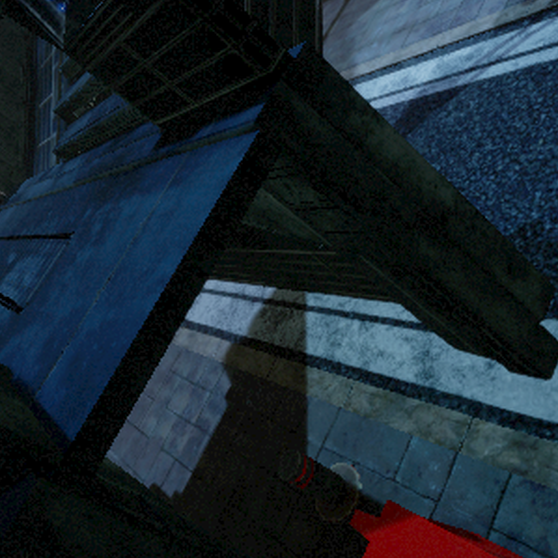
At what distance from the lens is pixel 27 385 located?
1982mm

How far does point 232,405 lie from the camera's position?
21.7ft

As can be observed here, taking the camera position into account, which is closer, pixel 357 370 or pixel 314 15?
pixel 314 15

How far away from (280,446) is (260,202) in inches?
154

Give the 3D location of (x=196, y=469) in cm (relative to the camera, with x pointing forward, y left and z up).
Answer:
(646, 89, -198)

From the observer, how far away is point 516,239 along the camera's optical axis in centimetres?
506

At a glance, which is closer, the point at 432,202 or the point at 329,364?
the point at 432,202

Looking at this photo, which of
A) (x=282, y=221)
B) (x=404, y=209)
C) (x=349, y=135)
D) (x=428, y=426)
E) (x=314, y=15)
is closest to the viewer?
(x=349, y=135)

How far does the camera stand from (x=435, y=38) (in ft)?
25.6

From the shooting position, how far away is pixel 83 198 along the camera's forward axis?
3.08 metres

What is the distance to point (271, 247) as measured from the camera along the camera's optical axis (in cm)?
327

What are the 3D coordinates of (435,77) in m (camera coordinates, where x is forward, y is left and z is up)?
(7.31, -1.90, 2.49)

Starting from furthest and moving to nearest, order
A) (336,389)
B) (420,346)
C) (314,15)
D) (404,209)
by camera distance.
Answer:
(336,389) → (420,346) → (314,15) → (404,209)

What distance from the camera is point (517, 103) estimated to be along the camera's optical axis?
19.5ft

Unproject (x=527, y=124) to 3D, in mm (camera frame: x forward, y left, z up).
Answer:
(5699, -2296, 1469)

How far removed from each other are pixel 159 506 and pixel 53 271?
1.24m

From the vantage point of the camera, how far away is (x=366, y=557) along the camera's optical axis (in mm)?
3341

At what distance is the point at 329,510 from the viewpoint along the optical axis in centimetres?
488

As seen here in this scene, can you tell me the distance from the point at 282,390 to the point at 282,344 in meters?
0.70

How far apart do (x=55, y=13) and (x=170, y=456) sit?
18.5ft

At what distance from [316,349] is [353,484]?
1.63 m

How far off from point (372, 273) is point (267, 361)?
4258 mm
